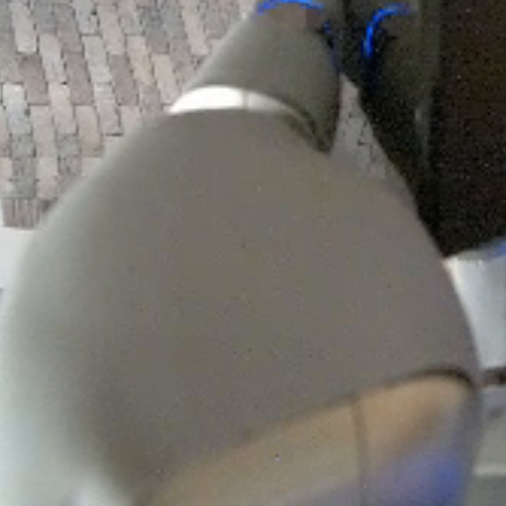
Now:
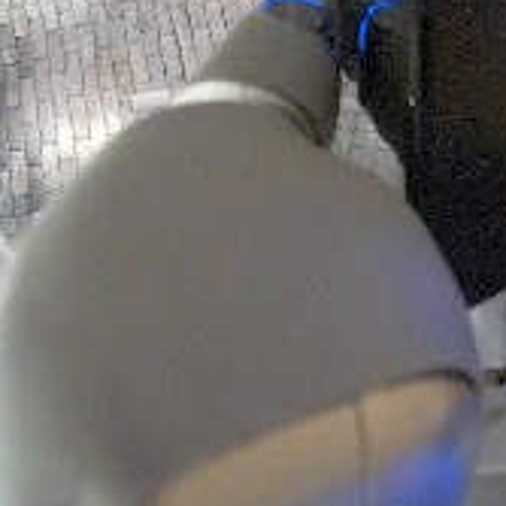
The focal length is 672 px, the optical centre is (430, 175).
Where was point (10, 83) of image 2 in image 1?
out of view
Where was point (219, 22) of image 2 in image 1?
out of view
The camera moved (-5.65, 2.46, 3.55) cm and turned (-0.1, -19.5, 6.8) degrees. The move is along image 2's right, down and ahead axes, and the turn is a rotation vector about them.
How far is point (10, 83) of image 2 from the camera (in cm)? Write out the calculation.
In image 1: out of view, so can't triangulate
Depth ≈ 68.5 cm
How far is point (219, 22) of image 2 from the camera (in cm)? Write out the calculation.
In image 1: out of view, so can't triangulate
Depth ≈ 64.7 cm
